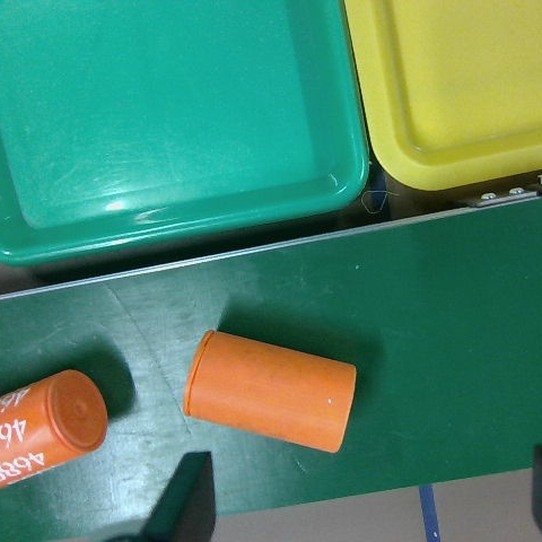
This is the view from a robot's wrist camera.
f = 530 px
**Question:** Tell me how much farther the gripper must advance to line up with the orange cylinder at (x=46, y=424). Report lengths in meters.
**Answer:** 0.094 meters

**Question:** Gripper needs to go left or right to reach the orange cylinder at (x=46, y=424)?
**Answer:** left

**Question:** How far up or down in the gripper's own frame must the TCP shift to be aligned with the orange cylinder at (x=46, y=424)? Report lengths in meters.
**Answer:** down: 0.028 meters

